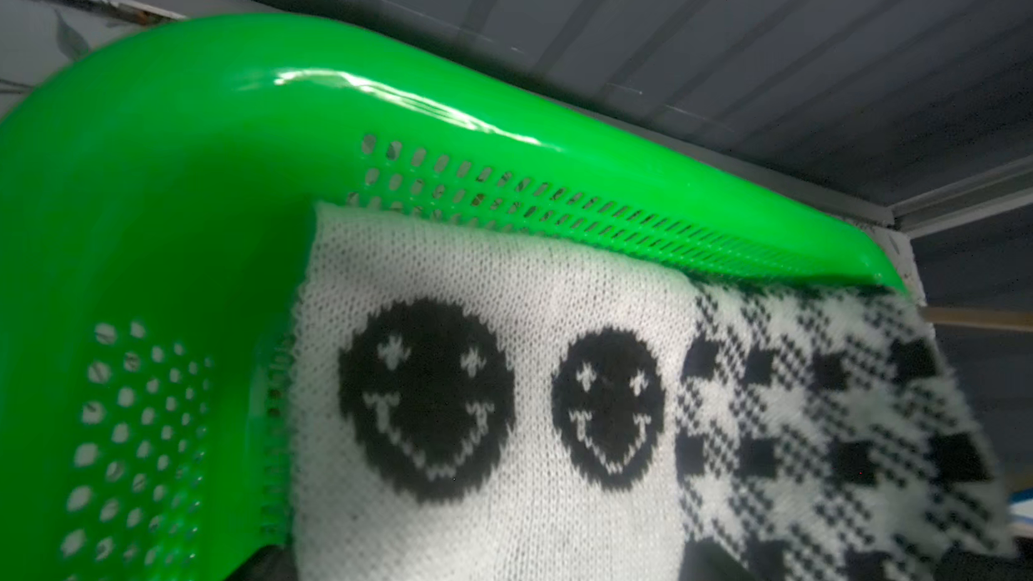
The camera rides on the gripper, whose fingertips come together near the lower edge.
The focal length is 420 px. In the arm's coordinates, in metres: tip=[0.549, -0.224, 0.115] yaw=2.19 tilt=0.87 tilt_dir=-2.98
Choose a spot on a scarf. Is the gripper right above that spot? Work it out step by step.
Scarf: pixel (501, 277)
Where the gripper would land: (432, 540)
Offset right in the image ≈ 0.023 m
Offset up in the image ≈ 0.081 m
Image right, in the arm's axes = (cos(yaw), sin(yaw)) = (cos(2.19), sin(2.19)) = (-0.580, 0.814)
Image up, in the arm's axes = (-sin(yaw), cos(yaw)) = (-0.814, -0.580)
Move = offset right × image right + offset up × image up = 0.023 × (-0.580, 0.814) + 0.081 × (-0.814, -0.580) = (-0.079, -0.028) m
Goal = tip + move = (0.549, -0.224) + (-0.079, -0.028) = (0.470, -0.252) m
Distance to move = √((-0.079)² + (-0.028)²) = 0.084 m
Lined up (within 0.02 m)? 0.084 ≥ 0.02, so no
